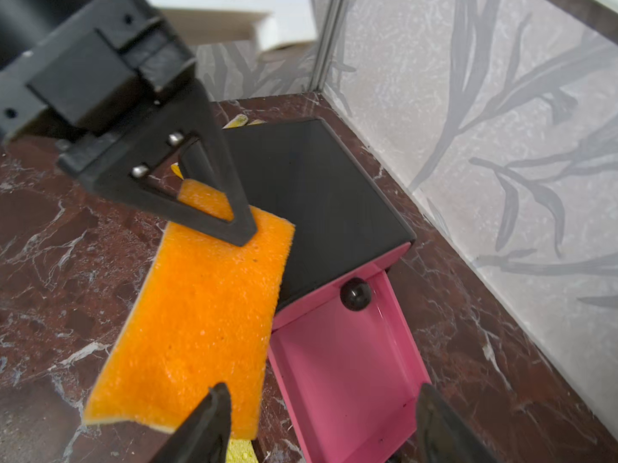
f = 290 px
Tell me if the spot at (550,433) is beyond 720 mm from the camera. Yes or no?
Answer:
No
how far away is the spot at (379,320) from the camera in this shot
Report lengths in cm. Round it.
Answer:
Looks like 37 cm.
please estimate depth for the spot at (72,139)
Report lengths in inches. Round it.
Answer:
5 in, roughly.
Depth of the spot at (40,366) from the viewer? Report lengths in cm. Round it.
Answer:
About 31 cm from the camera.
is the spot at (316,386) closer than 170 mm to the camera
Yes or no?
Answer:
No
